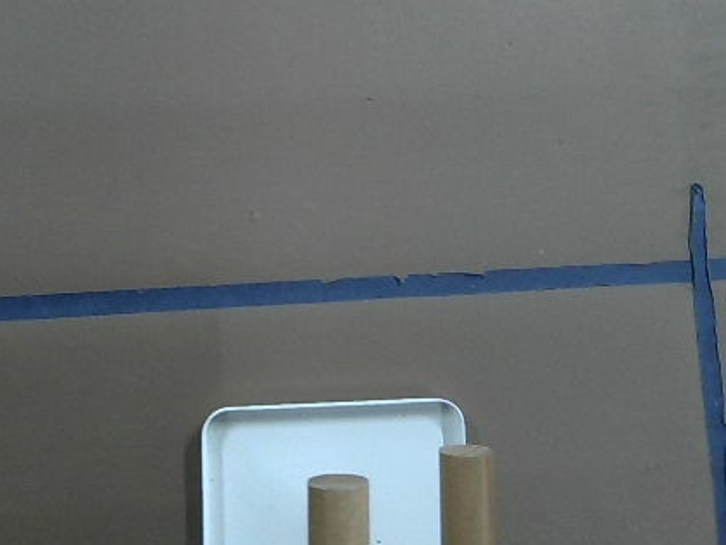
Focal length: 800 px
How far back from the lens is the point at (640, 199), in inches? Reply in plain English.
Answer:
The z-distance from the camera to the point at (640, 199) is 14.3 in.
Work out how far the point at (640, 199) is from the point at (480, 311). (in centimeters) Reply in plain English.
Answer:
Measured point to point, the point at (640, 199) and the point at (480, 311) are 8.9 cm apart.
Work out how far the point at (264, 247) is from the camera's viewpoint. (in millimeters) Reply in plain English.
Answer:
In this image, the depth of the point at (264, 247) is roughly 334 mm.
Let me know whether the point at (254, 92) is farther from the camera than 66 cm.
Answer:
No
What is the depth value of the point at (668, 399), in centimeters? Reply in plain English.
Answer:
The point at (668, 399) lies at roughly 36.1 cm from the camera.
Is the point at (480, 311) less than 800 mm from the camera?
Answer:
Yes
